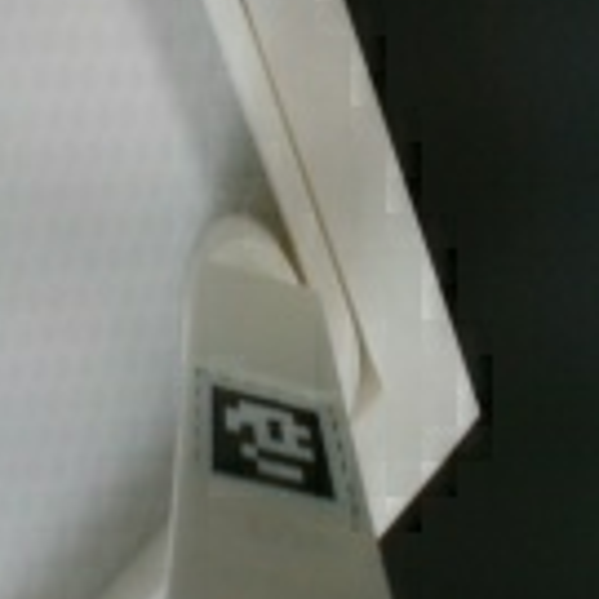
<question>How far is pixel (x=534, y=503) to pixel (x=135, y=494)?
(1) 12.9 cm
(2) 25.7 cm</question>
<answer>1</answer>
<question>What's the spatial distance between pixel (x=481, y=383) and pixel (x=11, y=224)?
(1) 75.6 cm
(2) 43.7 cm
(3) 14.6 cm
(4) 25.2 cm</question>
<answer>3</answer>
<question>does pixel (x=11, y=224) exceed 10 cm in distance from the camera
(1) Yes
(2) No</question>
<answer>1</answer>
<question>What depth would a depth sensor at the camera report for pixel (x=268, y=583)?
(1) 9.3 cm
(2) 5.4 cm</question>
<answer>1</answer>
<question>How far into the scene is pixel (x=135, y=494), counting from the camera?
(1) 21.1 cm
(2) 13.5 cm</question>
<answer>1</answer>
